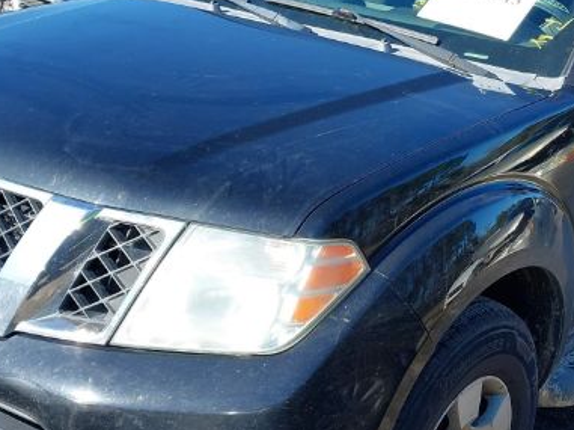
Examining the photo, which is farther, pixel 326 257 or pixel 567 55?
pixel 567 55

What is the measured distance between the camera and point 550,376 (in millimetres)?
3040

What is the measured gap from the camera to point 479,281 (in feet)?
7.75

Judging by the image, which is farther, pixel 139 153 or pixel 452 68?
pixel 452 68

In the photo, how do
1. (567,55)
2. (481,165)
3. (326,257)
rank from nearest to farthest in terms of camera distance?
(326,257)
(481,165)
(567,55)

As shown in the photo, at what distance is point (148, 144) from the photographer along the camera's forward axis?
222cm

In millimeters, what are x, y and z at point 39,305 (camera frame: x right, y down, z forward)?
(-504, 185, 2111)

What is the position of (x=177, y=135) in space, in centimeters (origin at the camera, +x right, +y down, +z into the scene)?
(-24, -18, 226)

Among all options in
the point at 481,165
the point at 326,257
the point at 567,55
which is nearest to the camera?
the point at 326,257

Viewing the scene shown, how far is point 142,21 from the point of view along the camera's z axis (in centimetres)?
312

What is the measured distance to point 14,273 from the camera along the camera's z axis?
2.12 metres

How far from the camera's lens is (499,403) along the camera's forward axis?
2.63 meters

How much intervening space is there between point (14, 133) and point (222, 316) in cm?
65

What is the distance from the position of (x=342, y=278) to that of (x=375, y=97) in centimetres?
67

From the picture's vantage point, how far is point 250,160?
2183 mm

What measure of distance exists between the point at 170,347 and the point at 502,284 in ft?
3.44

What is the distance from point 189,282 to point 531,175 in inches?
40.7

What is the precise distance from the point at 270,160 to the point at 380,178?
241 millimetres

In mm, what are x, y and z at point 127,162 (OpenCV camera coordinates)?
(-334, -111, 2153)

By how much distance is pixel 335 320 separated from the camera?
2.03 metres

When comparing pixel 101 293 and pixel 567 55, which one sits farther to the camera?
pixel 567 55

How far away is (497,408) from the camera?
263cm

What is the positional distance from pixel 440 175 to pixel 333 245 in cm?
39
